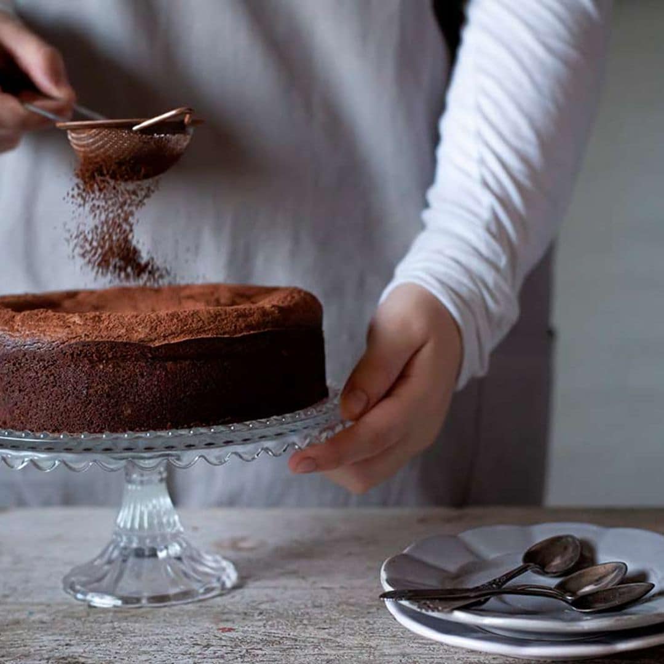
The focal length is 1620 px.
Operator: Quick check: width of the cake stand pedestal base (centimetres)? No need to be exact. Reply in plain English.
Robot: From the image, the width of the cake stand pedestal base is estimated at 10 centimeters.
Operator: Estimate depth: the copper sieve rim seen at 125,124. [centimetres] No need to be exact. Reply in plain English.
Robot: The copper sieve rim seen at 125,124 is at a depth of 91 centimeters.
Operator: Report the point-to-point distance between the cake stand pedestal base seen at 149,554 and the tarnished silver spoon seen at 550,592. [centimetres] No need to be exact. Reply in plain English.
Robot: The segment joining the cake stand pedestal base seen at 149,554 and the tarnished silver spoon seen at 550,592 has a length of 25 centimeters.
Operator: I'm curious how long the tarnished silver spoon seen at 550,592 is. [centimetres] No need to be exact. Reply in plain English.
Robot: The maximum extent of the tarnished silver spoon seen at 550,592 is roughly 14 centimeters.
